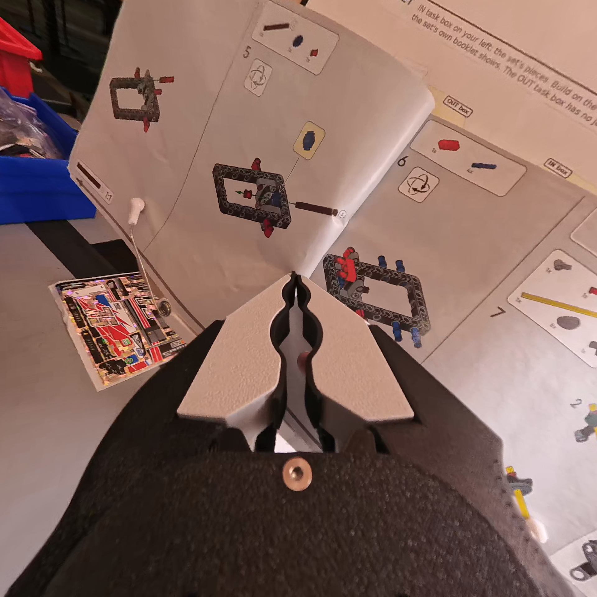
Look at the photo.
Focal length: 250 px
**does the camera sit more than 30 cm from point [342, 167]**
No

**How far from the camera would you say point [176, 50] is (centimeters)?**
16.6

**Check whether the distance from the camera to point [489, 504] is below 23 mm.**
No

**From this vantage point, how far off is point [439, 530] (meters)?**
0.043

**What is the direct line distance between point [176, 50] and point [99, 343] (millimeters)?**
301

